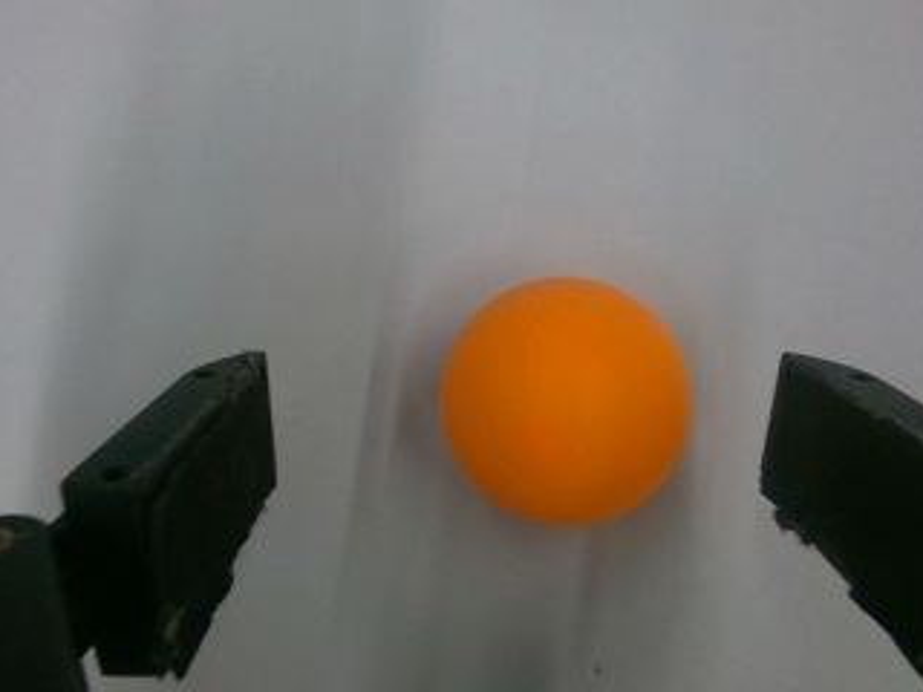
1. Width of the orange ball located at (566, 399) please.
39 millimetres
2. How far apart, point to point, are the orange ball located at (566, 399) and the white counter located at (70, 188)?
126 millimetres
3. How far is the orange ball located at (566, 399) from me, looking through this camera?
90 millimetres
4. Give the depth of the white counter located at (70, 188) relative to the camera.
143 millimetres
